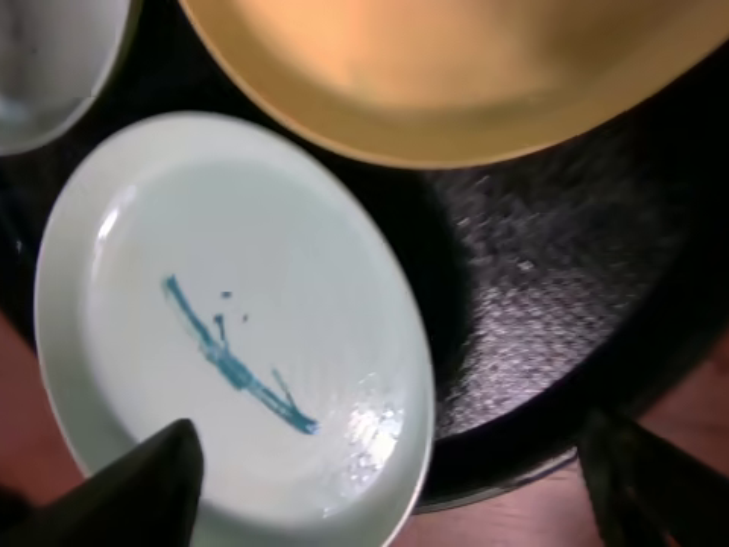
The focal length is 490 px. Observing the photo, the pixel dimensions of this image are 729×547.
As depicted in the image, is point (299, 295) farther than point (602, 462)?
Yes

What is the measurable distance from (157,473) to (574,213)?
12.7 cm

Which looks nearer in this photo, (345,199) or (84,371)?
(345,199)

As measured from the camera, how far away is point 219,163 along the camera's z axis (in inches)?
6.99

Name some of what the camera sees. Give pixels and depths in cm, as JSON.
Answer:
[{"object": "pale mint round plastic plate", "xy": [231, 304], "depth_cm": 19.7}]

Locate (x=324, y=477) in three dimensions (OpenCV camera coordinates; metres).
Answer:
(-0.016, 0.081, 0.195)

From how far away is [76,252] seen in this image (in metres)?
0.216

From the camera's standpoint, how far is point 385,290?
16.0 centimetres

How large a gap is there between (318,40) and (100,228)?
12.6cm

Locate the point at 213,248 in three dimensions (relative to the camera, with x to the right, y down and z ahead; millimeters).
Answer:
(-59, -10, 194)

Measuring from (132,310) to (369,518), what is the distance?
13.4 cm

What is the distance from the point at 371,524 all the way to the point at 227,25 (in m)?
0.176

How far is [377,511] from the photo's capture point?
0.178m

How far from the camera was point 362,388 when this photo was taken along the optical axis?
178 mm

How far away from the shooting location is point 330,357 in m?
0.182

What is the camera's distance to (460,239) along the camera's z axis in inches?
6.43

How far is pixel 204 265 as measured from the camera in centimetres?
19.8

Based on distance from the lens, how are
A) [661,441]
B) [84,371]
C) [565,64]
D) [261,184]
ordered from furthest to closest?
[84,371]
[261,184]
[565,64]
[661,441]
